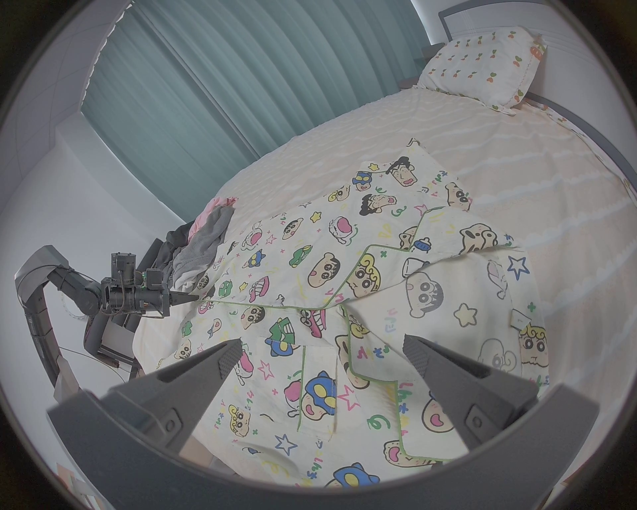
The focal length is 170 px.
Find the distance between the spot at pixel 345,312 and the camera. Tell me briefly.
It's about 17.9 centimetres away.

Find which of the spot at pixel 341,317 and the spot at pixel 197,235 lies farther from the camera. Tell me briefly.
That's the spot at pixel 197,235.

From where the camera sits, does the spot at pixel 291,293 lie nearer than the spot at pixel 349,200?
yep

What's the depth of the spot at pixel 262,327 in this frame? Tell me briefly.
22.4 centimetres.

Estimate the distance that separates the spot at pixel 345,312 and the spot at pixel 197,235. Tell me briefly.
That's roughly 54.6 centimetres.

